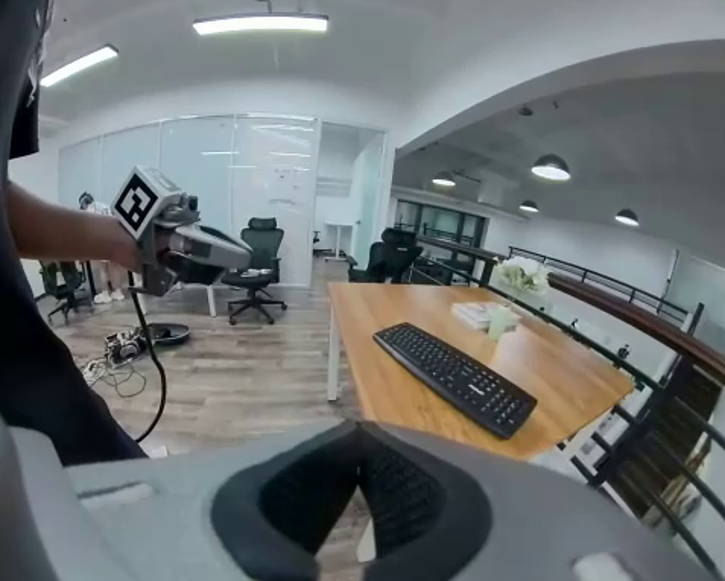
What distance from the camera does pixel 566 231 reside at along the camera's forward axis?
512.5 centimetres

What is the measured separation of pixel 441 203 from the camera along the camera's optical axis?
628.5 cm

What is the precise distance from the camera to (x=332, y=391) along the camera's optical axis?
1.359 m

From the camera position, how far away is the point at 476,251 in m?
1.701

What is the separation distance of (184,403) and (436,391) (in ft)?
4.998

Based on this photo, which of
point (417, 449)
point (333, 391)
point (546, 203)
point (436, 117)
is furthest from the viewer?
point (546, 203)

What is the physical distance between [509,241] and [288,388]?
8.114 meters

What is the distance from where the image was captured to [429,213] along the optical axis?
6.407m

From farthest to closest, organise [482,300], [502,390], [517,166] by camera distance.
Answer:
[517,166]
[482,300]
[502,390]

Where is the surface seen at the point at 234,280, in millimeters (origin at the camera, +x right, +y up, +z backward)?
(-1270, 111, -2111)

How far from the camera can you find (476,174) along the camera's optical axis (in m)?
5.433

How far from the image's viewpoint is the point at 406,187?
221.56 inches

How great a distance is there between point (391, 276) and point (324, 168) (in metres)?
3.337

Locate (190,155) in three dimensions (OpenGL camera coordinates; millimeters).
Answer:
(-2273, 1837, -2414)

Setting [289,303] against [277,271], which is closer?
[277,271]

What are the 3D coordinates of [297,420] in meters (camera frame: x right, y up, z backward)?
(-0.386, -0.763, -1.199)

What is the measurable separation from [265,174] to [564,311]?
751.0 cm

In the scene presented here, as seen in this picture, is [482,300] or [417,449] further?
[482,300]

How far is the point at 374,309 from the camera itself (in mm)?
904

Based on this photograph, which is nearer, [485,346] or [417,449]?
[417,449]

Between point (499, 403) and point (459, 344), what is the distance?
0.307m

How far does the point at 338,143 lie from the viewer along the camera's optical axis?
3.622 meters

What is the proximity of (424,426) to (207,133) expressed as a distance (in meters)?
3.784
